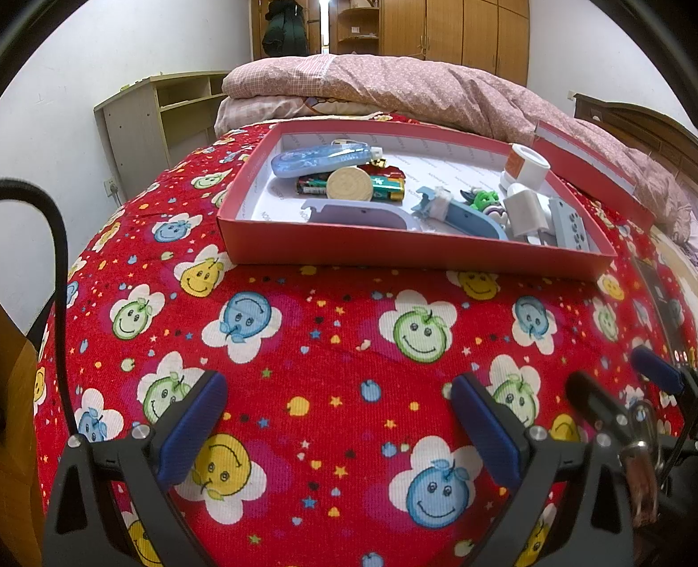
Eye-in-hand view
Q: is the spot at pixel (319, 269) closer than 400 mm to the camera
True or false?
A: True
Q: Depth-wise, how much farther is the spot at pixel (420, 161) than the spot at pixel (186, 435) in mm?
A: 183 mm
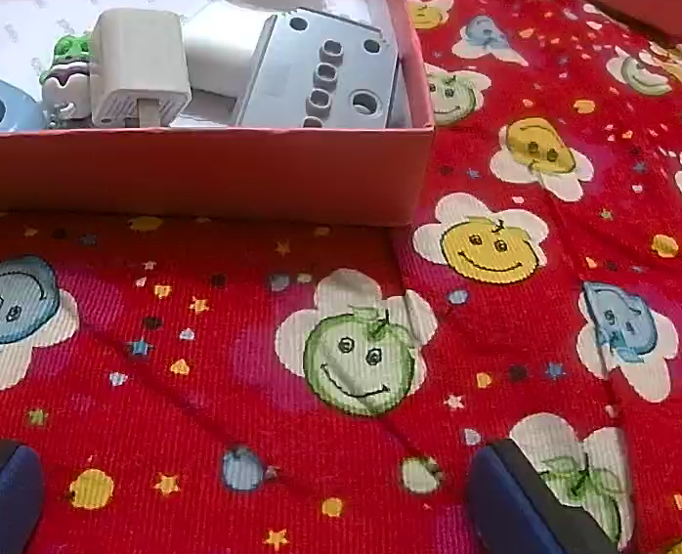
Q: is the spot at pixel (105, 365) closer than 180 mm to the camera
True or false?
A: True
Q: Depth-wise, how much farther is the spot at pixel (681, 262) than the spot at pixel (65, 356) in mm?
A: 40 mm
